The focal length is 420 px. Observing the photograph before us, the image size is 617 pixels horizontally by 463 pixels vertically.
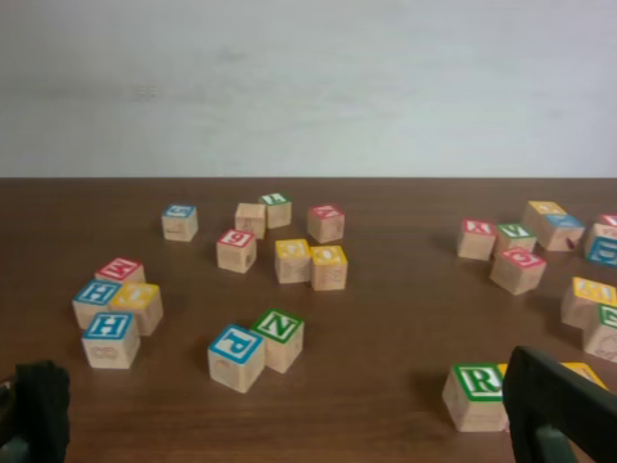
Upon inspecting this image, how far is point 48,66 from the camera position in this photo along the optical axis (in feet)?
1.688

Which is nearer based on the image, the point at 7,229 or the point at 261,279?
the point at 261,279

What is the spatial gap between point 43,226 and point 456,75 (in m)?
0.561

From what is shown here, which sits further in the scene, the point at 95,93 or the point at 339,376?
the point at 95,93

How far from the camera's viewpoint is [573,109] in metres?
0.615

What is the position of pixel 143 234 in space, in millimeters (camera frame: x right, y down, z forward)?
(-190, 4, 465)

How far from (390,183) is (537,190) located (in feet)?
0.687

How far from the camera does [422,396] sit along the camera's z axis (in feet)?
0.981

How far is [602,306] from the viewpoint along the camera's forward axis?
0.351 metres

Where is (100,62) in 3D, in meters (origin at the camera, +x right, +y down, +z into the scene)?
(-0.270, -0.220, 0.520)

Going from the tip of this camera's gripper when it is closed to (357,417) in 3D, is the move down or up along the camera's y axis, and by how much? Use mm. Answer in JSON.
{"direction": "down", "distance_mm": 90}

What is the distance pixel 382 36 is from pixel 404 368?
1.366ft

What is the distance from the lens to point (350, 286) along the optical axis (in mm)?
405

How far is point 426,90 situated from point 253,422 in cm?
48.4

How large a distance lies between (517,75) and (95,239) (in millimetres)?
579

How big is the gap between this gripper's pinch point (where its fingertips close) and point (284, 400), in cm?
20.9

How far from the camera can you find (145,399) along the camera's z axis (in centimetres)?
27.8

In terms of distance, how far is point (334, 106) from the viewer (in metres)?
0.580

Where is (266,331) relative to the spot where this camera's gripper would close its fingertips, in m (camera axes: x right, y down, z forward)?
(-0.021, 0.038, 0.207)

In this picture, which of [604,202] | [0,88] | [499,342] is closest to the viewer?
[499,342]

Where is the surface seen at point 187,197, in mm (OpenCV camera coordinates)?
(-165, -46, 553)

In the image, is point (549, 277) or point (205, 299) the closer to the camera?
point (205, 299)

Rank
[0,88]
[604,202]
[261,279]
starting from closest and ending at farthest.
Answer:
[261,279], [0,88], [604,202]

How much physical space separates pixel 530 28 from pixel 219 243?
1.585 feet

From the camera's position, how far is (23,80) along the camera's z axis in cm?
52.0

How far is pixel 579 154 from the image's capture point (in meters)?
0.652

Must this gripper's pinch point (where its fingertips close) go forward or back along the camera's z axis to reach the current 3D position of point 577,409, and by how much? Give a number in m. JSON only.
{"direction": "back", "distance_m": 0.021}
